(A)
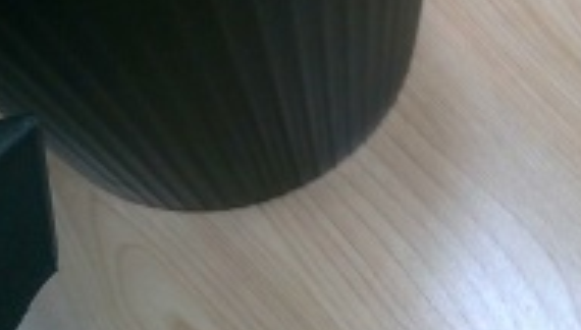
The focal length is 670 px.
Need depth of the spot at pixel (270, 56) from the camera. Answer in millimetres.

198

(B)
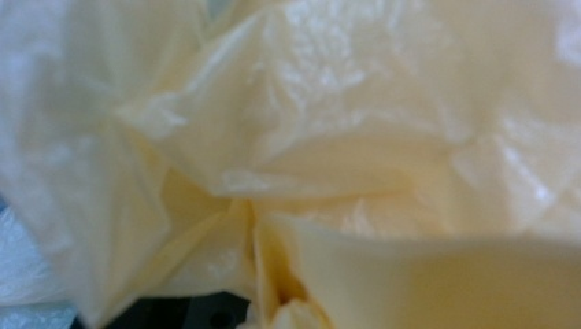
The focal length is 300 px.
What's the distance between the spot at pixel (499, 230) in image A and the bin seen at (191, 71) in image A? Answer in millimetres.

154

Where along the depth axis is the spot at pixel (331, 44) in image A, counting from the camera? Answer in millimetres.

210

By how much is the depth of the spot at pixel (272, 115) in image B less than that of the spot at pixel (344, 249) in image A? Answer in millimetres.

152

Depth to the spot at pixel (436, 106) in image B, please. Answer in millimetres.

134

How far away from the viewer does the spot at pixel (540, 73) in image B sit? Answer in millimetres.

124

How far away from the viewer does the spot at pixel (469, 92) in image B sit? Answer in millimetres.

135

